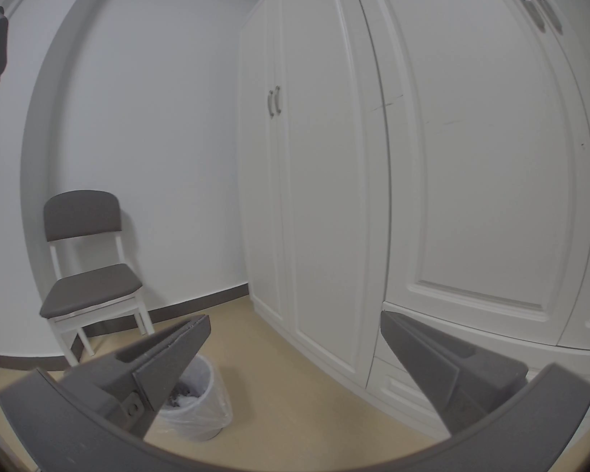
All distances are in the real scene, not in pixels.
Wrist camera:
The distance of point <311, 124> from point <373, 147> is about 21.8 cm.
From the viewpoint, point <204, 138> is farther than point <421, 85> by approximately 72.4 cm.
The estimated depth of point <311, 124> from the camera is 48.5 cm.
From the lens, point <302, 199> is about 58.1 cm away.
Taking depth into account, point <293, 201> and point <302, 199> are 4.5 cm apart.
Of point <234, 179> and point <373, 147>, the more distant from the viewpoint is point <234, 179>.
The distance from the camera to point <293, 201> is 61.6 cm.
